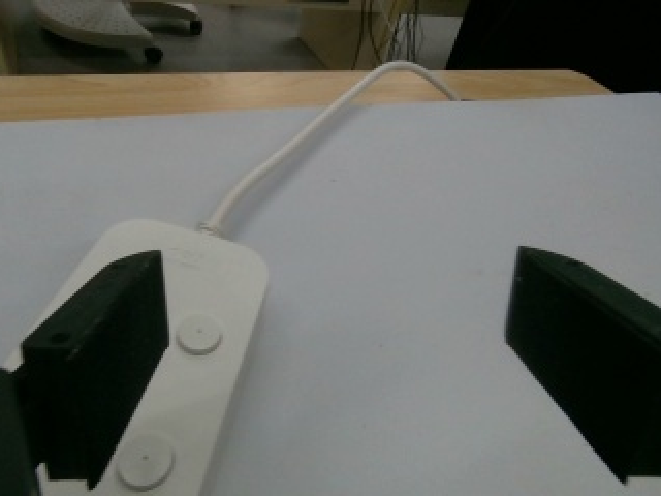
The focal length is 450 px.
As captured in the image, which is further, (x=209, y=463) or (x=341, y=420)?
(x=341, y=420)

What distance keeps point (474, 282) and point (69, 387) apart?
0.223 metres

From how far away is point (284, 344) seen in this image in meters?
0.193

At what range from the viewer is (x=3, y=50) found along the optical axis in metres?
1.065

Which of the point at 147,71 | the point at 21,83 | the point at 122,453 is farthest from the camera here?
the point at 147,71

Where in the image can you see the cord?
(304, 131)

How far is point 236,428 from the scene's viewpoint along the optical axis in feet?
0.535

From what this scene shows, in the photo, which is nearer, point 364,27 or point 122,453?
point 122,453

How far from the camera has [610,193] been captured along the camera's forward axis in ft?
1.193

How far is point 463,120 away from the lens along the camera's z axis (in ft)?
1.281

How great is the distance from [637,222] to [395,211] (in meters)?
0.192

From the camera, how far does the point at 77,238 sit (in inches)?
7.89

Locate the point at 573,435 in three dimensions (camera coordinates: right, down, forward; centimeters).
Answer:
(10.4, 8.0, 20.1)

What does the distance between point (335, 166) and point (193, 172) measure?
0.093 metres

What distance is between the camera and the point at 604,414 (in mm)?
77

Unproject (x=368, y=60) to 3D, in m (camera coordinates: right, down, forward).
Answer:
(0.133, -0.667, 1.615)

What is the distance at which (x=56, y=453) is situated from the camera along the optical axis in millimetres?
63

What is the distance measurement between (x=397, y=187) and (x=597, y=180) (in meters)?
0.186
